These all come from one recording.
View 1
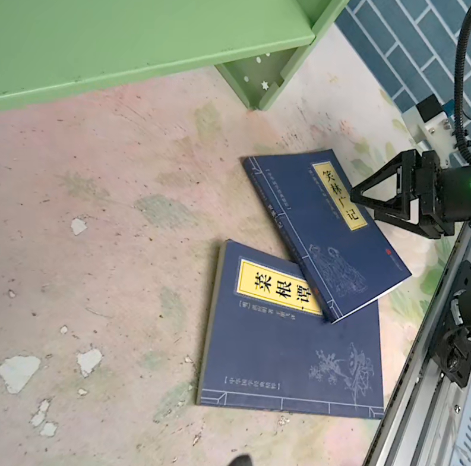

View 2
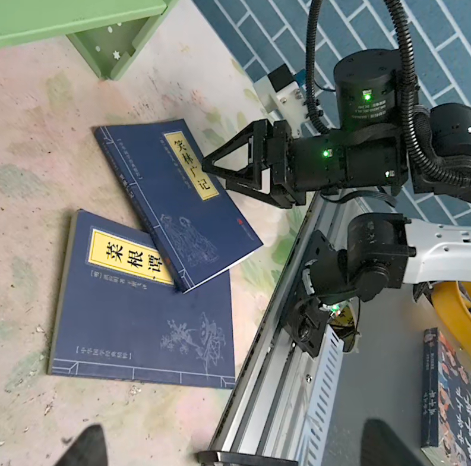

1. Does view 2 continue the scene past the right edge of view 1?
Yes.
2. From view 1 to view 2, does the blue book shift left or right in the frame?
Left.
